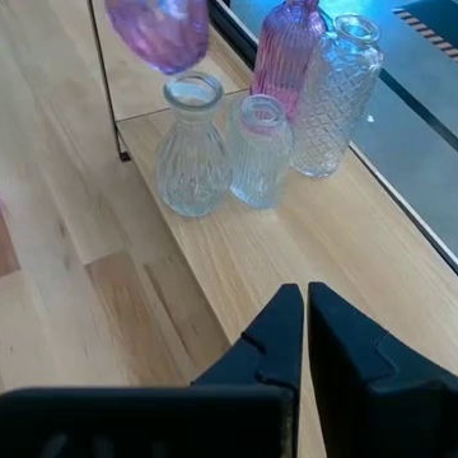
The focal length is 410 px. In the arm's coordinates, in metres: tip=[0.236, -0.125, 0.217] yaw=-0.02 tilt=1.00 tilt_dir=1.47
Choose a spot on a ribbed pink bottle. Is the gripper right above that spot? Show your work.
Ribbed pink bottle: pixel (285, 52)
Spot straight below the gripper: (235, 443)
Offset right in the image ≈ 0.018 m
Offset up in the image ≈ 0.280 m
Image right, in the arm's axes = (cos(yaw), sin(yaw)) = (cos(-0.02), sin(-0.02)) = (1.000, -0.020)
Image up, in the arm's axes = (-sin(yaw), cos(yaw)) = (0.020, 1.000)
Move = offset right · image right + offset up · image up = 0.018 · (1.000, -0.020) + 0.280 · (0.020, 1.000) = (0.024, 0.280) m
Target = tip + move = (0.236, -0.125) + (0.024, 0.280) = (0.260, 0.155) m
Length of the move = √(0.024² + 0.280²) = 0.281 m
Lined up (within 0.02 m)? 0.281 ≥ 0.02, so no
